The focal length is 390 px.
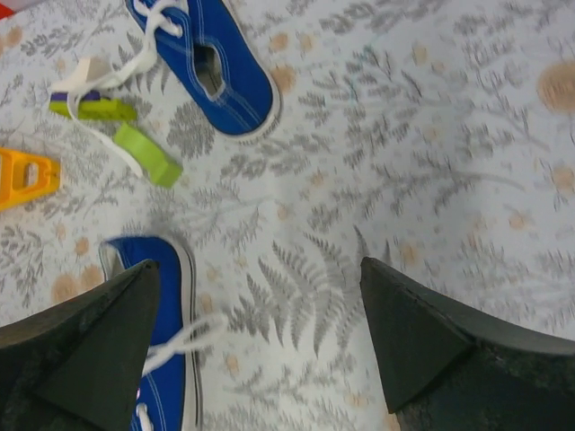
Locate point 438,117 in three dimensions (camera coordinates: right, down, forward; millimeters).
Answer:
(118, -77, 314)

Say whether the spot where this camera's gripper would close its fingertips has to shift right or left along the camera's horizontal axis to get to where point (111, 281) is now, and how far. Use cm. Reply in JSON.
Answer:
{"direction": "left", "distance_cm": 4.2}

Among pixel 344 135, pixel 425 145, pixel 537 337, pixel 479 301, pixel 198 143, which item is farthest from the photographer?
pixel 198 143

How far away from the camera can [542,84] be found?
294mm

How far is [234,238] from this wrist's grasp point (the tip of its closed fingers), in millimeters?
210

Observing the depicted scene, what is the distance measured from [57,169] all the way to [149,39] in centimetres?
19.1

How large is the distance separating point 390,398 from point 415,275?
0.653ft

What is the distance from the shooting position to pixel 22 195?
0.42 metres

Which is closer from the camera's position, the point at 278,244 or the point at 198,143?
the point at 278,244

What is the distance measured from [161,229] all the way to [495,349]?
354 millimetres

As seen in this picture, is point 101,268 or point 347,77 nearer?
point 347,77

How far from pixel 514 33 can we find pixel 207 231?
0.30m

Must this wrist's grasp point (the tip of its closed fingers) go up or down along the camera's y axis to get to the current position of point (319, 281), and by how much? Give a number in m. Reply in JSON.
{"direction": "down", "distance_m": 0.035}

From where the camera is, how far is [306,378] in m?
0.32

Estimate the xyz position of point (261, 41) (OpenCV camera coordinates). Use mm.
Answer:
(-25, -166, 370)

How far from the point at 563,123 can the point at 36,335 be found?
0.34 m

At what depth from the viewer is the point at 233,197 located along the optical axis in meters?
0.36

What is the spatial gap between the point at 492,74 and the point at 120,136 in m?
0.33

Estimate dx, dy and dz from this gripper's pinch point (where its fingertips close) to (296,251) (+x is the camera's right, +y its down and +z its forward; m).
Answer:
(0.018, 0.011, 0.188)

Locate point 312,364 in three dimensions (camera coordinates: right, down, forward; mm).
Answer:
(20, 123, 321)

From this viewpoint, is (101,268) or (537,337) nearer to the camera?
(537,337)

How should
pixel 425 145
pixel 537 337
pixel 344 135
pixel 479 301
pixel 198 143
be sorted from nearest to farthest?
pixel 537 337, pixel 479 301, pixel 425 145, pixel 344 135, pixel 198 143

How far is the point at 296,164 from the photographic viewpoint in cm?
34.5

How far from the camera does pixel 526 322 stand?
280 millimetres

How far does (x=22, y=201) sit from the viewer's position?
433 mm

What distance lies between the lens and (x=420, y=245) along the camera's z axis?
30.7cm

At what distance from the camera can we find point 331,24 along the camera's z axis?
0.35m
